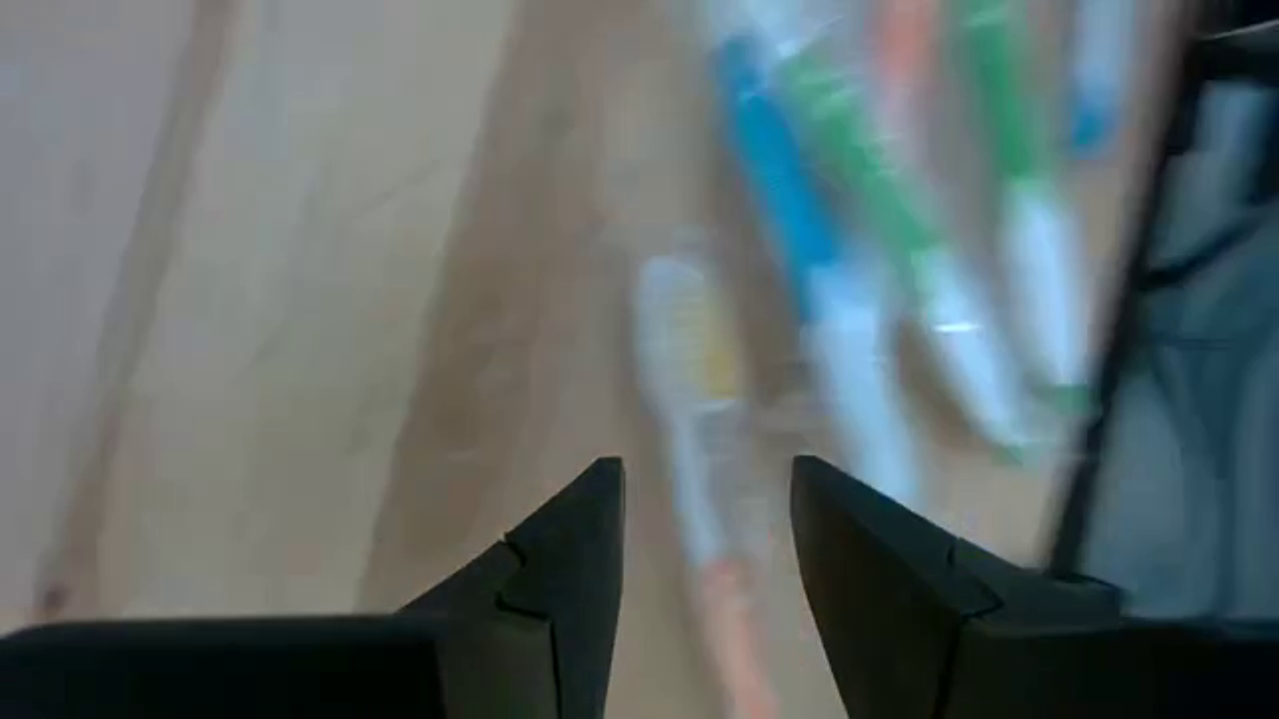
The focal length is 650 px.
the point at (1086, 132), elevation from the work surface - 0 millimeters
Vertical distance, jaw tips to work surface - 31 millimeters
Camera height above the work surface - 126 millimeters
